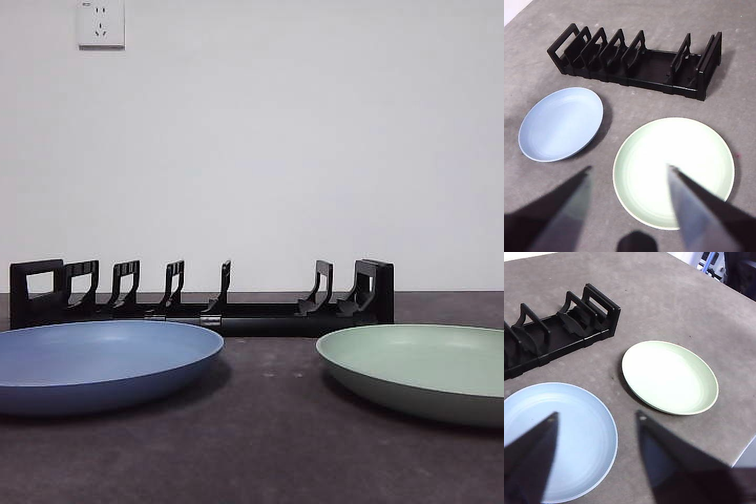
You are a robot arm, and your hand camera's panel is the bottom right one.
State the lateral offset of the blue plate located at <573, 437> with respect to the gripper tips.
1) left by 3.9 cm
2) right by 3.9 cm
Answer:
1
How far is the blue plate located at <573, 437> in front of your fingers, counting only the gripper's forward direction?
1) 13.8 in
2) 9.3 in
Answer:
2
